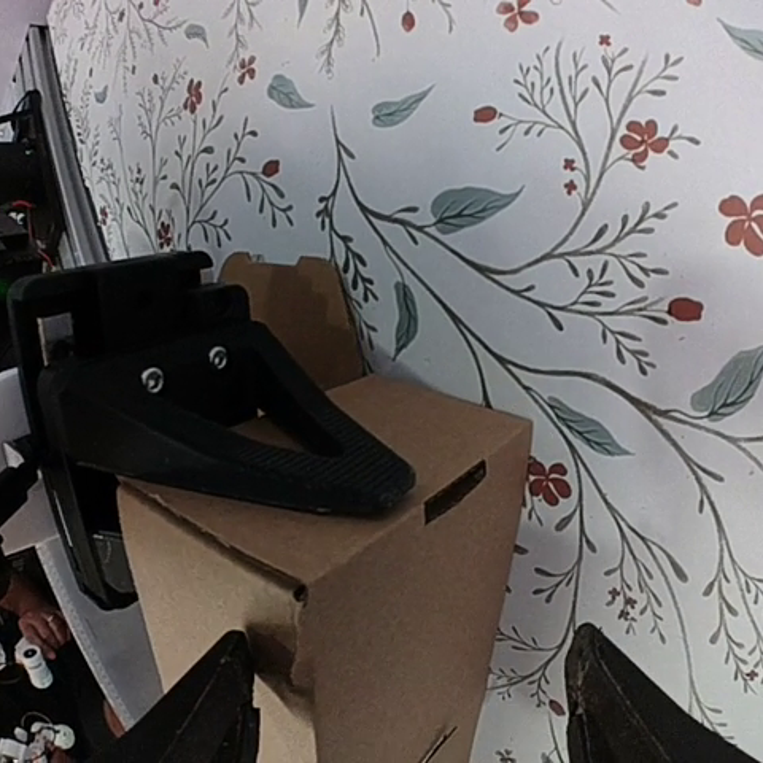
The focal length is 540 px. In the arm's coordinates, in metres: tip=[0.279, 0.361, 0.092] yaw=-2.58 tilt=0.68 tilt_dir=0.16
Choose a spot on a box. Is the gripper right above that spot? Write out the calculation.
Box: pixel (366, 615)
Spot straight below the gripper: (569, 507)
Gap right in the image ≈ -0.011 m
Gap up in the image ≈ 0.006 m, ignoring height (the point only appears below the landing spot because of the viewpoint)
Image right, in the arm's axes = (cos(yaw), sin(yaw)) = (cos(-2.58), sin(-2.58)) = (-0.846, -0.533)
Image up, in the arm's axes = (-sin(yaw), cos(yaw)) = (0.533, -0.846)
Move = gap right × image right + gap up × image up = -0.011 × (-0.846, -0.533) + 0.006 × (0.533, -0.846) = (0.013, 0.001) m
Goal = tip + move = (0.279, 0.361) + (0.013, 0.001) = (0.292, 0.362) m
Distance to move = √(0.013² + 0.001²) = 0.013 m
Lined up (within 0.02 m)? 0.013 < 0.02, so yes
